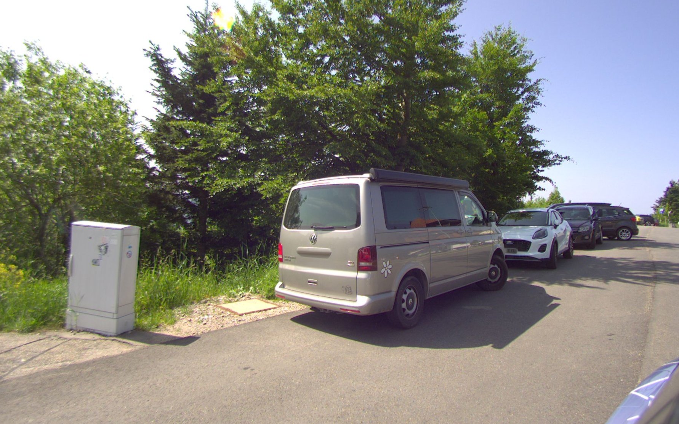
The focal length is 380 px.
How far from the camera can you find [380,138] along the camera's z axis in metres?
10.8

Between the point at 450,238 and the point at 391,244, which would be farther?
the point at 450,238

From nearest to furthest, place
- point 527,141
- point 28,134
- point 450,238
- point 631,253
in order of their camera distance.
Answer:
1. point 450,238
2. point 28,134
3. point 631,253
4. point 527,141

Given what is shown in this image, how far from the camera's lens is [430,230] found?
5328 mm

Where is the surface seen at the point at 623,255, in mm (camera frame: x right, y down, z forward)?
(8548, 1273, 11427)

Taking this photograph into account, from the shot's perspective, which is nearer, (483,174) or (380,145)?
(380,145)

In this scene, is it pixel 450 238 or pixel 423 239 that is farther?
pixel 450 238

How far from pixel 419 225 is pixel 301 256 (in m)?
1.64

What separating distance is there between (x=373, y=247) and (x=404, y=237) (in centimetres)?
52

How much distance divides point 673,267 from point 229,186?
36.2ft

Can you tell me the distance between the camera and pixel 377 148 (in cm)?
896

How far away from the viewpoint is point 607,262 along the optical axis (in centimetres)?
1032

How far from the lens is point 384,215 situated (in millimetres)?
4662

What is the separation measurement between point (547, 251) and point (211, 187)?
850 cm

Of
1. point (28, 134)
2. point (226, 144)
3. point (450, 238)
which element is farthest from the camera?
point (226, 144)

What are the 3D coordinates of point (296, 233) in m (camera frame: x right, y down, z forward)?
(-0.59, 0.28, 5.17)

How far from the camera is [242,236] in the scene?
1135cm

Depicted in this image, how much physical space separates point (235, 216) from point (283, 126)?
3.55 m

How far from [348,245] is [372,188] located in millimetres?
721

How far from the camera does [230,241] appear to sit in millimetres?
13011

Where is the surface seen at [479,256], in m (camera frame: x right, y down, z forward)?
(2.38, 0.73, 6.43)

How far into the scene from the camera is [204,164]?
1028cm

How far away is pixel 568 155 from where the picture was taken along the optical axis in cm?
1790
